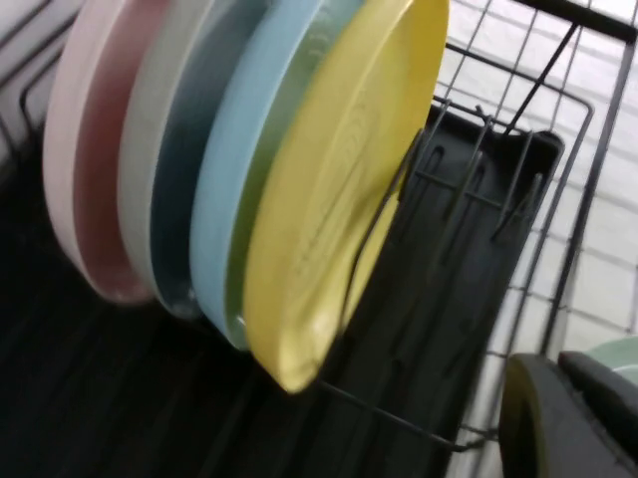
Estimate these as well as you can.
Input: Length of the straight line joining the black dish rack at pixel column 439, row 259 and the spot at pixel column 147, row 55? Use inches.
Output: About 9.2 in
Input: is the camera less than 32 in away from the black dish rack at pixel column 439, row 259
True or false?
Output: True
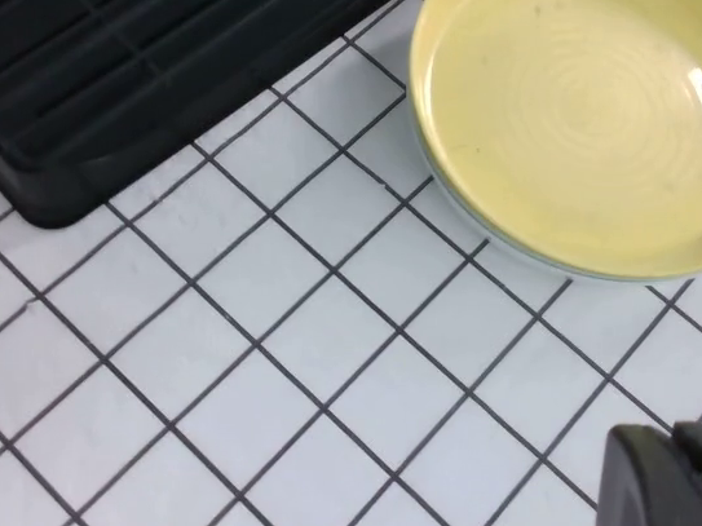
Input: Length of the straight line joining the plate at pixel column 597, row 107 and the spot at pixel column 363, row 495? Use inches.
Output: About 9.0 in
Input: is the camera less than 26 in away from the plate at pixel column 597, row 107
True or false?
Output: True
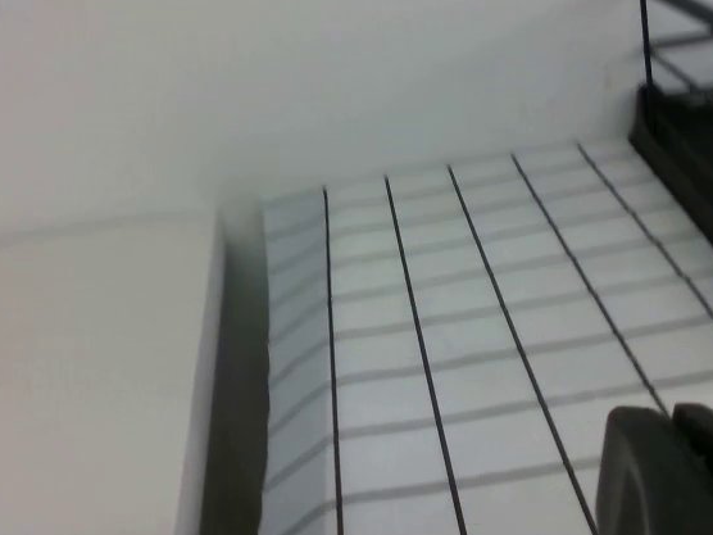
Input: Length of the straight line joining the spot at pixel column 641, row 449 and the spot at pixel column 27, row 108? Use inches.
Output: About 23.6 in
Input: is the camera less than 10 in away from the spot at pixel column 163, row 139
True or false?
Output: False
